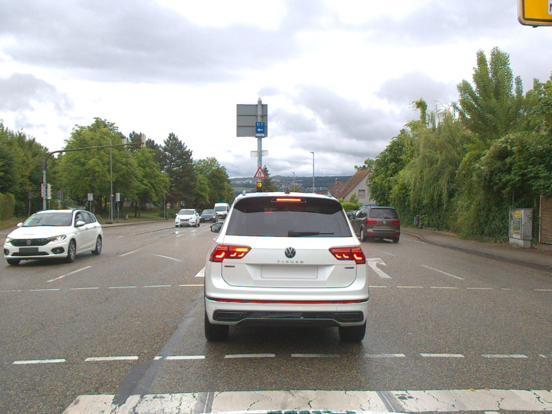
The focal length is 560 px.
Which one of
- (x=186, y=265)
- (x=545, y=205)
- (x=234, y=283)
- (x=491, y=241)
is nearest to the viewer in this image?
(x=234, y=283)

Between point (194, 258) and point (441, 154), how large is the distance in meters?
21.5

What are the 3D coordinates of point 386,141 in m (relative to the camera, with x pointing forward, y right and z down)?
(49.30, 9.84, -5.55)

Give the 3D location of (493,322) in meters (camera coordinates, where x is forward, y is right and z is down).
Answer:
(7.62, 2.99, 1.50)

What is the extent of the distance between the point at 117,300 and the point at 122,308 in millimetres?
741

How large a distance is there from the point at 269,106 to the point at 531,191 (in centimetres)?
1879

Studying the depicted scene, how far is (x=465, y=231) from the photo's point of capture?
27116mm

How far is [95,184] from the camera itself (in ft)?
189

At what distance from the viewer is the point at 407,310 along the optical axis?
27.3 ft

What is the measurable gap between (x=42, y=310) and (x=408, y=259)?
11339mm

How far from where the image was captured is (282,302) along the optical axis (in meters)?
5.46

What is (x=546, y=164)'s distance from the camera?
1942 centimetres

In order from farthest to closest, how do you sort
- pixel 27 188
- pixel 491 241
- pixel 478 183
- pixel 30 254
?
pixel 27 188 → pixel 491 241 → pixel 478 183 → pixel 30 254

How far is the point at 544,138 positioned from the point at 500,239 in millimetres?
4671

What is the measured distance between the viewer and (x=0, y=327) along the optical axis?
729 cm

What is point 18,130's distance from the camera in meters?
67.1

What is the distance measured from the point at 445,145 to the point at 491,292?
71.2ft

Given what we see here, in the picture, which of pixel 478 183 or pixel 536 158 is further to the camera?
pixel 478 183

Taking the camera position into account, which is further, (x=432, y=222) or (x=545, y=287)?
(x=432, y=222)

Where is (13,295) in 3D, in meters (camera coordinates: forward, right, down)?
(10.19, -4.76, 1.54)

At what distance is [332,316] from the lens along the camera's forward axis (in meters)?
5.48

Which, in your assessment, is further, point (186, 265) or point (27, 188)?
point (27, 188)

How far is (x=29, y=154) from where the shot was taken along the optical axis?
62.6 m
